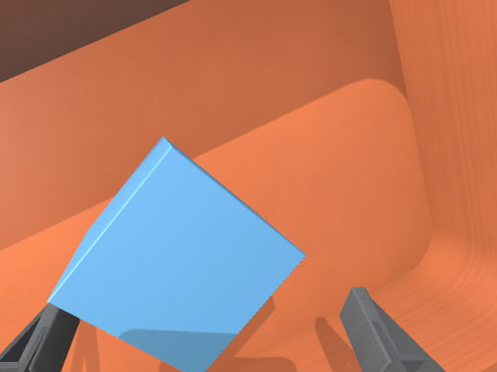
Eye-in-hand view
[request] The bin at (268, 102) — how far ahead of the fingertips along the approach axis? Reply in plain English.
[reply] Around 0.055 m to go.
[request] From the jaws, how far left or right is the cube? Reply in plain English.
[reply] 0.009 m left or so.
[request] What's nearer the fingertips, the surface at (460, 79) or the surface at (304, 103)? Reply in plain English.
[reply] Closest is the surface at (304, 103).
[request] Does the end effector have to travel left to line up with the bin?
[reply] no
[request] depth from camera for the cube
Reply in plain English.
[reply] About 0.074 m.
